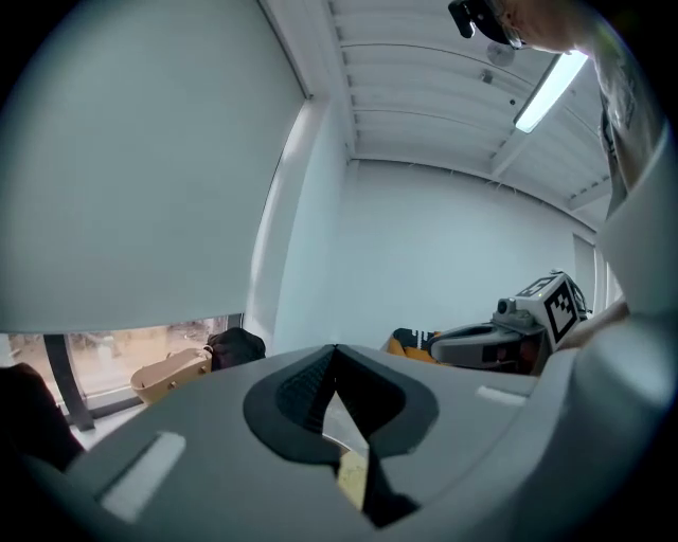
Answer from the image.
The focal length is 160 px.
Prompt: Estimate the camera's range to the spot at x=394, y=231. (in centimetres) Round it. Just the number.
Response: 183

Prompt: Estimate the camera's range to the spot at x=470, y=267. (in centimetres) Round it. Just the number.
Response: 162

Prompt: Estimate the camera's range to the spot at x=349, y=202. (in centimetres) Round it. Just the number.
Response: 196

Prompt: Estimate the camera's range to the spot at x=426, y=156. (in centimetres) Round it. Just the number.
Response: 174

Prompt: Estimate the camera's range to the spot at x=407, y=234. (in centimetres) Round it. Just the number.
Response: 180

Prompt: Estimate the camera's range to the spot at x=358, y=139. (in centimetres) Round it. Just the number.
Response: 178

